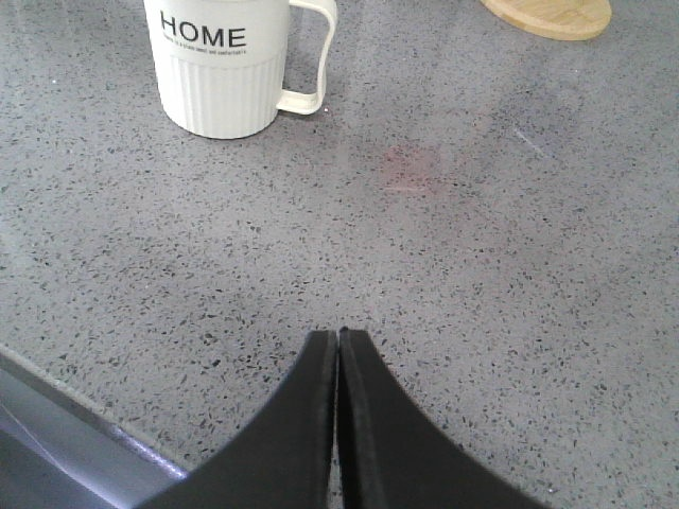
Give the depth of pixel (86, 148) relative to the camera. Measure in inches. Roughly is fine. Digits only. 12
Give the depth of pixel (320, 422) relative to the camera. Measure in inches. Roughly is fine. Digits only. 3
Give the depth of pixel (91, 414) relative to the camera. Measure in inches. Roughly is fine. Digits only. 9
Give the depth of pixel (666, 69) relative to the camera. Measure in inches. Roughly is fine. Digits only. 19
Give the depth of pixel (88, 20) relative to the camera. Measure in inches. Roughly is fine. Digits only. 14
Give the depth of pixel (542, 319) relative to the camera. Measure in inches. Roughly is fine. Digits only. 11
